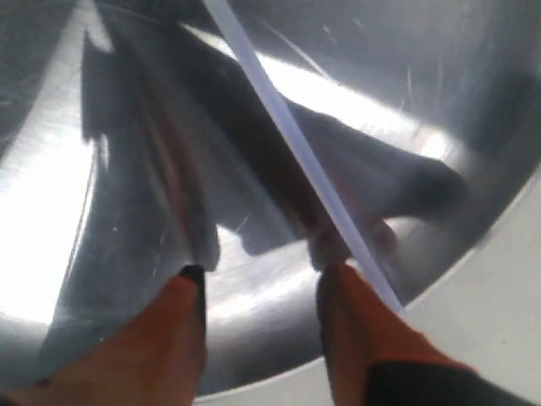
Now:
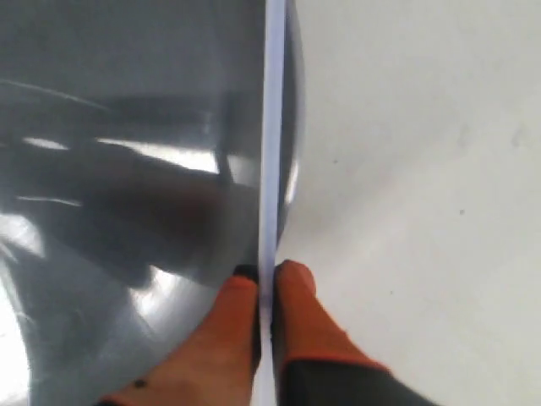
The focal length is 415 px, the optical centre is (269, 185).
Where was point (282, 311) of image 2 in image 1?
on the gripper
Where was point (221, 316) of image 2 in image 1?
on the gripper
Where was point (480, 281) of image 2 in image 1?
out of view
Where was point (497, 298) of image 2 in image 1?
out of view
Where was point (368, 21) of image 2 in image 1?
out of view
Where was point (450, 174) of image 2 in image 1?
out of view
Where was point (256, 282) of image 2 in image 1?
on the gripper
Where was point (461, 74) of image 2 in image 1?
out of view
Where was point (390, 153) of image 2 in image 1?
out of view
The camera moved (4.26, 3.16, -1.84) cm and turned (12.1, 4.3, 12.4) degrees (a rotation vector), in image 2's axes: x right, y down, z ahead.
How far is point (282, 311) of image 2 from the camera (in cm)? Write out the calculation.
In image 1: it moves with the camera, so can't triangulate
Depth ≈ 8.9 cm
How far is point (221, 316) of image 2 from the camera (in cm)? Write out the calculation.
In image 1: it moves with the camera, so can't triangulate
Depth ≈ 8.6 cm
